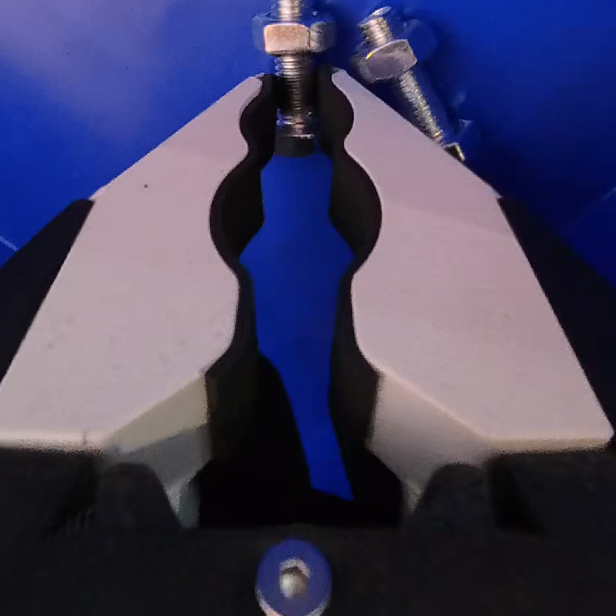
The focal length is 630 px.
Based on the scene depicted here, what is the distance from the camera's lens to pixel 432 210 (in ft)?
0.303

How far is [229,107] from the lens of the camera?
111 mm

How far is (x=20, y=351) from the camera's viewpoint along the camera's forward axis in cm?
7.5

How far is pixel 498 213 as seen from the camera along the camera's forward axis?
0.302 feet

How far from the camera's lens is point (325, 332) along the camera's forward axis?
19.0 centimetres

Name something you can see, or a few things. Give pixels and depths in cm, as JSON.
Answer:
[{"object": "nutted bolt", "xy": [293, 76], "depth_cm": 12.9}]
